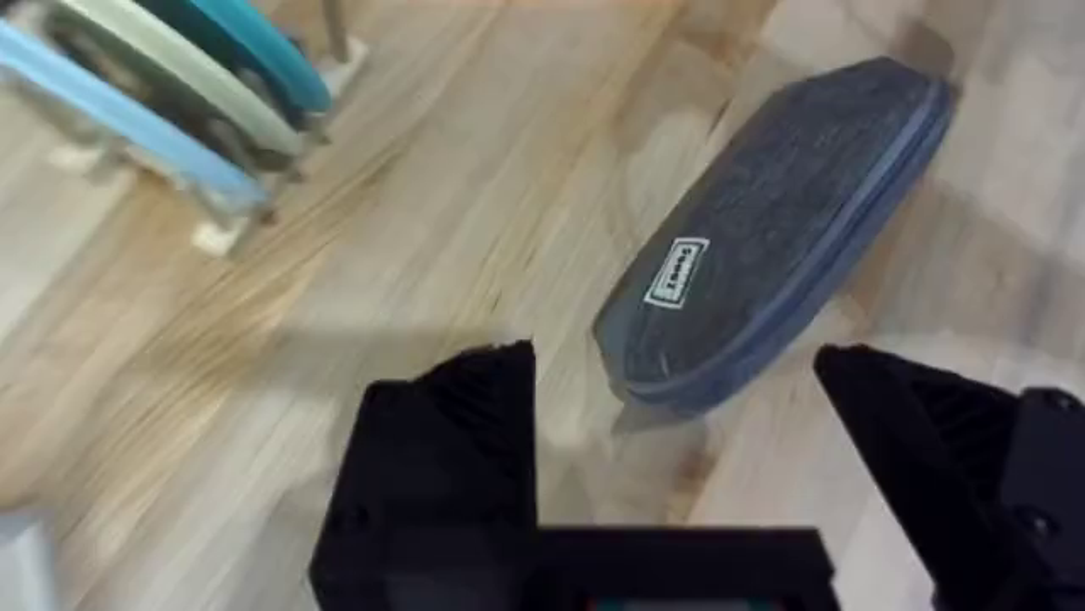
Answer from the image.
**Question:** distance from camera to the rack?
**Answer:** 27.6 centimetres

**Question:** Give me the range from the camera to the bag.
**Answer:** 27.5 centimetres

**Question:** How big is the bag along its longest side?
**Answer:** 21.8 centimetres

